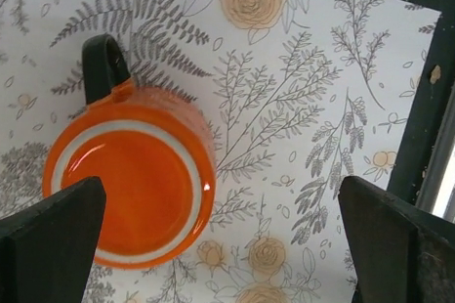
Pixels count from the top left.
1. How far should you strafe to line up with the orange mug?
[A] right 3.8 cm
[B] left 3.8 cm
[B] left 3.8 cm
2. Along the gripper's forward direction, how far do the fingertips have left to the orange mug?
[A] 2.3 cm
[B] 4.0 cm
[C] 1.3 cm
[B] 4.0 cm
